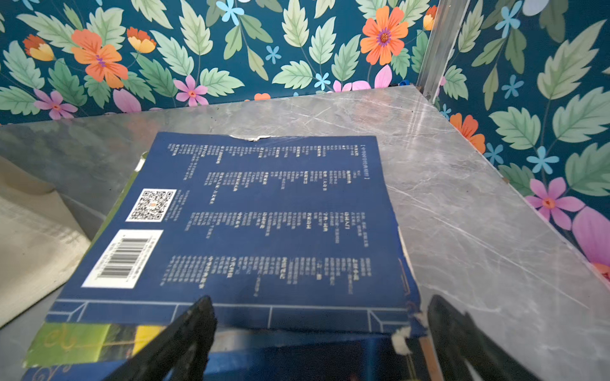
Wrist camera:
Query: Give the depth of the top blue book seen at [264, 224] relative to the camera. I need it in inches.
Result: 5.4 inches.
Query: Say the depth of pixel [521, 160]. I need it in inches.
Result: 10.8 inches.
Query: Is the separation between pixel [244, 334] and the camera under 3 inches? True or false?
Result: False.
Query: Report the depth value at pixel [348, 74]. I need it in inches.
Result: 15.3 inches.
